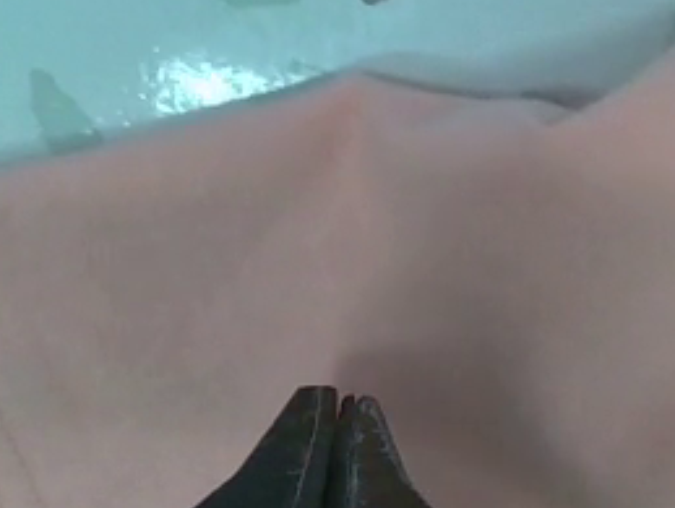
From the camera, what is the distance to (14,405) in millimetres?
175

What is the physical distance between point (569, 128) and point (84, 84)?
7.2 cm

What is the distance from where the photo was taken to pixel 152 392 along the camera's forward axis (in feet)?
0.553

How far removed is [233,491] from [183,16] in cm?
7.3

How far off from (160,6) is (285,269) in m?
0.043

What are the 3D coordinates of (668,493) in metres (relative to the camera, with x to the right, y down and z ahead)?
(0.050, 0.036, 0.151)

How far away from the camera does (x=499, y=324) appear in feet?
0.493

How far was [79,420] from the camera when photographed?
0.569 feet

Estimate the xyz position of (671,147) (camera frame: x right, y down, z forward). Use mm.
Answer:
(44, -14, 132)

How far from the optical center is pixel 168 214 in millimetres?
155

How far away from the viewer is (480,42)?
0.455 ft

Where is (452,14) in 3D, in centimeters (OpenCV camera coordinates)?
(1.6, -3.3, 13.8)

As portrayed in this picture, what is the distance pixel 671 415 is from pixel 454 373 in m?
0.033

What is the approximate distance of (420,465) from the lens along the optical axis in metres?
0.163

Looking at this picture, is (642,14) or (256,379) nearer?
(642,14)

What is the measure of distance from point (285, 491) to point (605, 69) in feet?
0.239

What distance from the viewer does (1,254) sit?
0.163m

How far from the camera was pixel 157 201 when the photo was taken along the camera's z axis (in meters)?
0.154

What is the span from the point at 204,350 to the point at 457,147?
54mm

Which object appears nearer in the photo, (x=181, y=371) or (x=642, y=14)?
(x=642, y=14)
